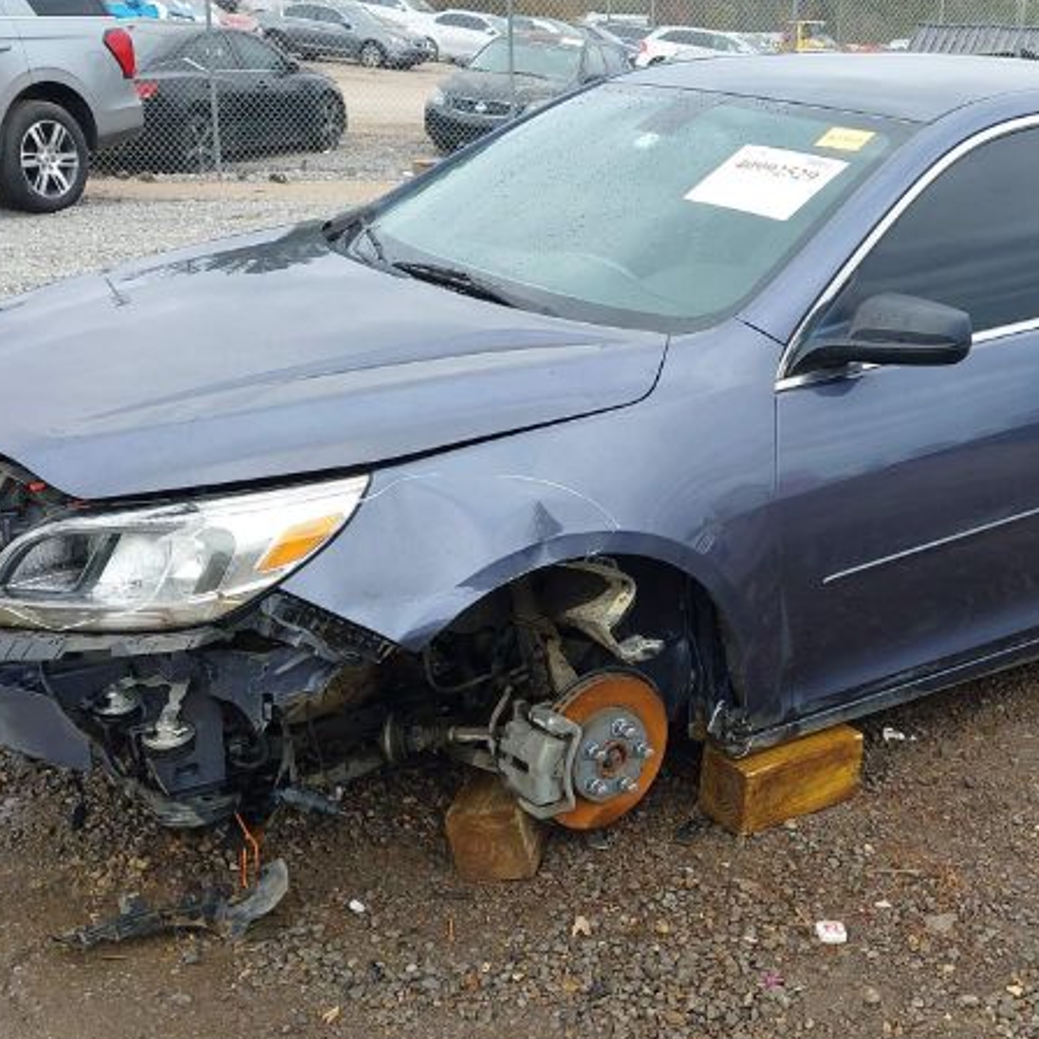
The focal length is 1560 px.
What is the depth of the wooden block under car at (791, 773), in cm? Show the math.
Edge pixels: (697, 797), (863, 767)
Real size ≈ 38.8 cm
Size in pixels = sqrt((863 - 697)^2 + (797 - 767)^2) = 169 px
Distance from the camera = focal length * real size / size in pixels = 1560 * 38.8 / 169 = 358.2 cm
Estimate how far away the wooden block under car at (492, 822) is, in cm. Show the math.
Edge pixels: (491, 775), (491, 883)
Real size ≈ 22.9 cm
Size in pixels = 883 - 775 = 108 px
Distance from the camera = focal length * real size / size in pixels = 1560 * 22.9 / 108 = 330.8 cm
